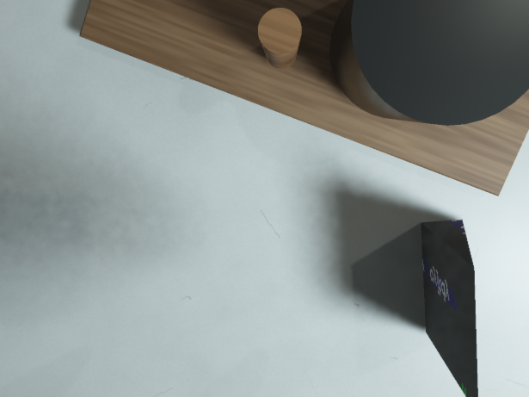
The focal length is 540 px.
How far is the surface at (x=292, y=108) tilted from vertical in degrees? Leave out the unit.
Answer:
90
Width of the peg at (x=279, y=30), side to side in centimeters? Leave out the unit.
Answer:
1.1
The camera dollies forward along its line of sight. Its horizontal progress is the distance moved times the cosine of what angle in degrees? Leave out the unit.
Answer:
80
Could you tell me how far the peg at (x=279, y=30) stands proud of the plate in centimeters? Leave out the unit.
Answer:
5.7
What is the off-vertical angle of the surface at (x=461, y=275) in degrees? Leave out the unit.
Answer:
0
